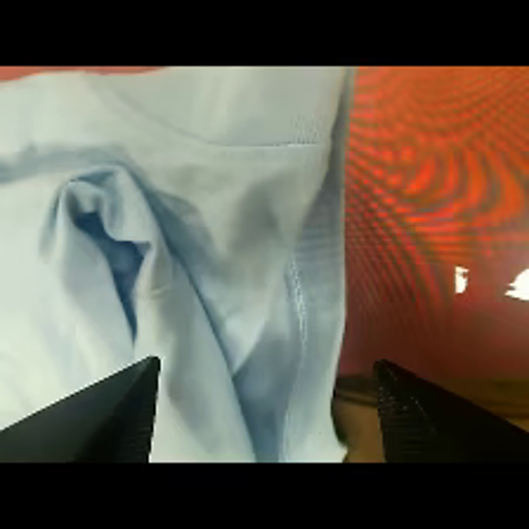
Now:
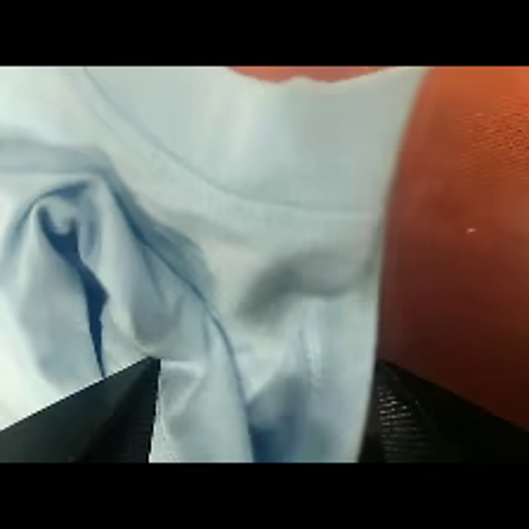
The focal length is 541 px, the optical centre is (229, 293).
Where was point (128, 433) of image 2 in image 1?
on the gripper
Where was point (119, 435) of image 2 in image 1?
on the gripper
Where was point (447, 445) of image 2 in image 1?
on the gripper
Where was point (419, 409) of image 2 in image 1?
on the gripper
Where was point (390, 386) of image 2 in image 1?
on the gripper
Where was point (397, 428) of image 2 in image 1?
on the gripper
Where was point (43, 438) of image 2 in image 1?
on the gripper
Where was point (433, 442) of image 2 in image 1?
on the gripper
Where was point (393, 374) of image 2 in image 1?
on the gripper
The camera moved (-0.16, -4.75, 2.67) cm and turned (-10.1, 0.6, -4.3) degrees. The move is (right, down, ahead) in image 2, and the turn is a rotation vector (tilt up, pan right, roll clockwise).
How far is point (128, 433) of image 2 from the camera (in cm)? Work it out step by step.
Match in image 1: it moves with the camera, so can't triangulate
Estimated depth ≈ 14.0 cm
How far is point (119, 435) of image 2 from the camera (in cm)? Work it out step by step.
Match in image 1: it moves with the camera, so can't triangulate
Estimated depth ≈ 13.3 cm
